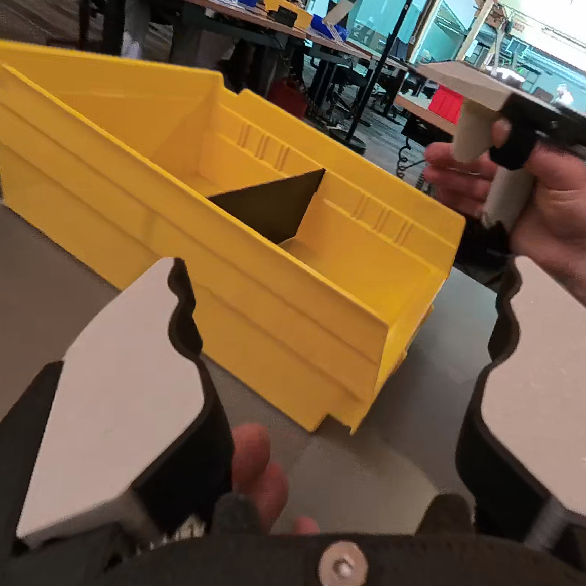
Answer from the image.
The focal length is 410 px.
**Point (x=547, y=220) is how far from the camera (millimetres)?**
296 millimetres

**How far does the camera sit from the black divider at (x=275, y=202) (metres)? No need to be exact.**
0.33 metres

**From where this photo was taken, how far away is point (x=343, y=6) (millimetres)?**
3044 millimetres

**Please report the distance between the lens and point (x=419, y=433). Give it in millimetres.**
266 millimetres

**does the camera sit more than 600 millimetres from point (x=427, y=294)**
No

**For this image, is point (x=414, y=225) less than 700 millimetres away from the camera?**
Yes

